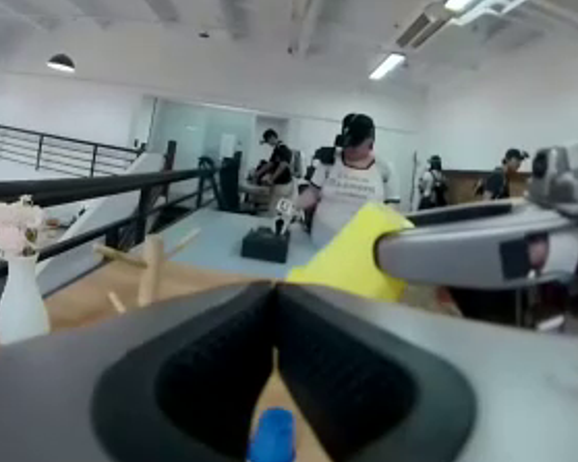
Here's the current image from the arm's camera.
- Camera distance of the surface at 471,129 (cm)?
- That's 430.5 cm.
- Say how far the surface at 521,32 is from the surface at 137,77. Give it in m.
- About 6.350 m apart.
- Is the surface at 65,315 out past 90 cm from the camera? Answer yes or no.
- no
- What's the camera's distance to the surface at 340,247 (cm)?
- Close to 19.5 cm.
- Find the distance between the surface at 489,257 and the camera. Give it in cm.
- Roughly 14.5 cm from the viewpoint.
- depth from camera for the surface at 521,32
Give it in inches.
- Somewhere near 110.9 in.
